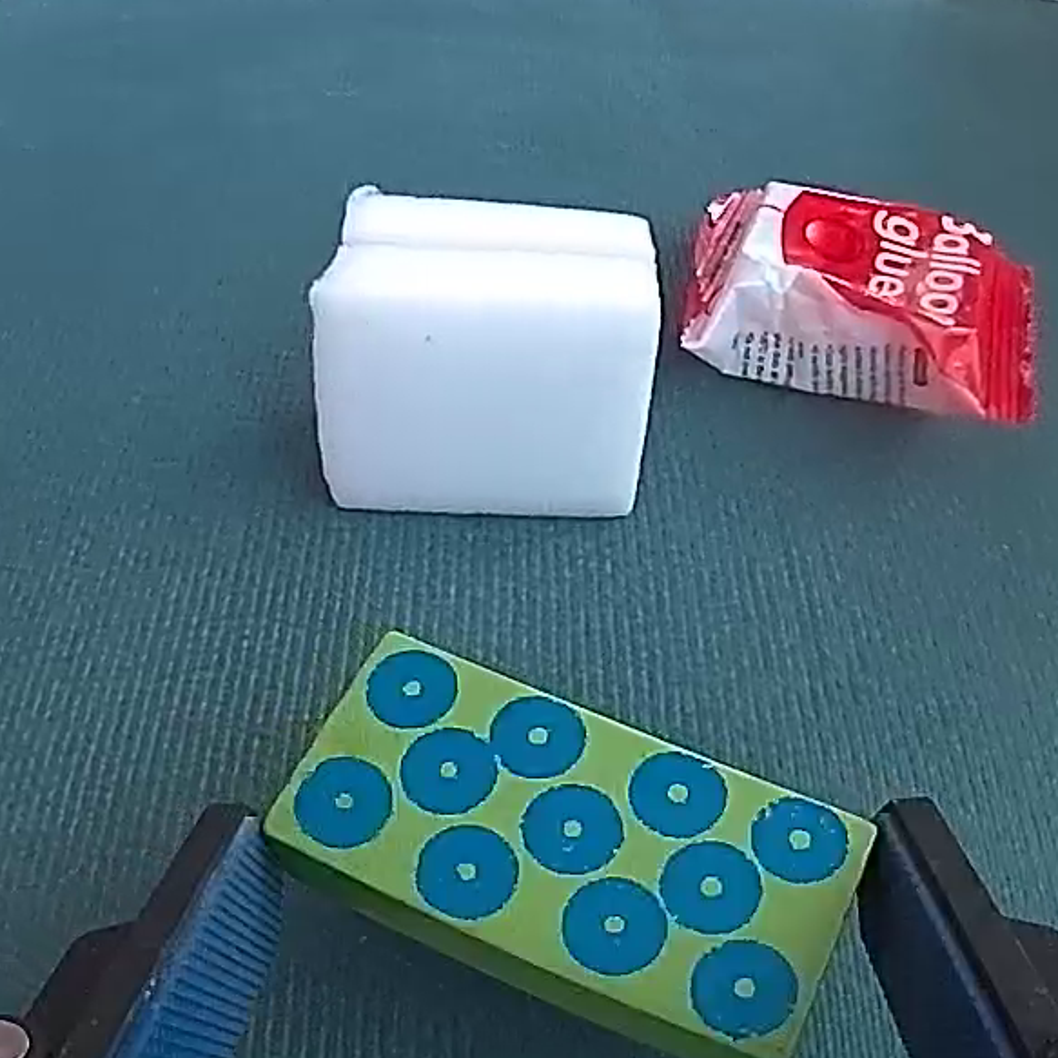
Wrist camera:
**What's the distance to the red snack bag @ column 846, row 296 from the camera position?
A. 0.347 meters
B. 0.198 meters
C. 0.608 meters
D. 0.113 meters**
B. 0.198 meters

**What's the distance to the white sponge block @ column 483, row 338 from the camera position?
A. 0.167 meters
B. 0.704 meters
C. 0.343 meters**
A. 0.167 meters

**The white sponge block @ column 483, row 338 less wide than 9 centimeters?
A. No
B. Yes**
B. Yes

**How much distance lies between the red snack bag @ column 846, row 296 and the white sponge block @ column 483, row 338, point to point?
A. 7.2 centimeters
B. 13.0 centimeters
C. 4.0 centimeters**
A. 7.2 centimeters

